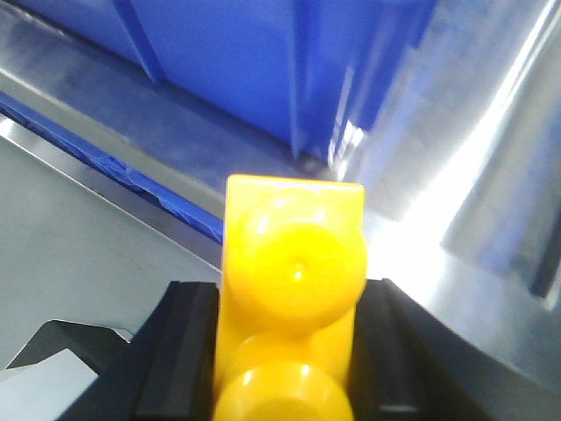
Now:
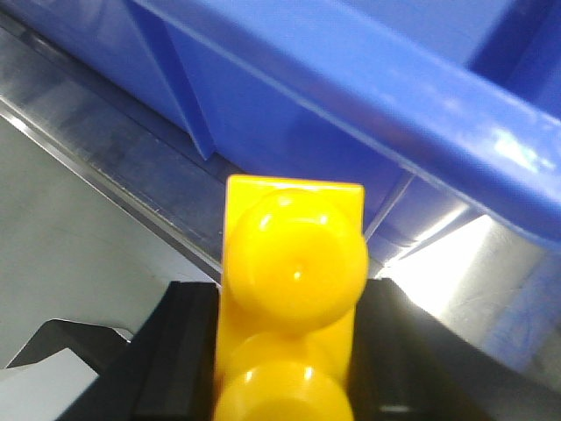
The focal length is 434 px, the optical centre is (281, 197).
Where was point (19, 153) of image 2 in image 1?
out of view
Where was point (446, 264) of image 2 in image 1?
[386, 157]
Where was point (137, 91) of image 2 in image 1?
[86, 26]
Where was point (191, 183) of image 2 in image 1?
[145, 106]
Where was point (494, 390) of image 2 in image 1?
on the gripper
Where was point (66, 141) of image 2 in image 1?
[25, 81]
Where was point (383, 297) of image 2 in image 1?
on the gripper
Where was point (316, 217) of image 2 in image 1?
moved
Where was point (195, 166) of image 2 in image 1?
[147, 91]
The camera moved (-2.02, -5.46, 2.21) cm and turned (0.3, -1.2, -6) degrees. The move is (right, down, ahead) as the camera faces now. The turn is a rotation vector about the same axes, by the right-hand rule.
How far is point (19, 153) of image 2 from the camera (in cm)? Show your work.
Match in image 1: out of view, so can't triangulate
Depth ≈ 124.5 cm
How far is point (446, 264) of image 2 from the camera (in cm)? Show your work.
Match in image 1: (386, 157)
Lens distortion: small
Without the rotation = (386, 157) rotated by (-0.3, 1.2, 6) degrees = (399, 171)
Shift in y = 171 − 264 = -93 px
Pixels from centre = 171 − 197 = -26 px
Depth = (focal length × move down − pixels from centre × move ahead) ÷ shift = (434 × (-5.46) − (-26) × 2.21) ÷ (-93) = (-2369.64 − (-57.46)) ÷ (-93) = -2312.18 ÷ (-93) = 24.9 cm
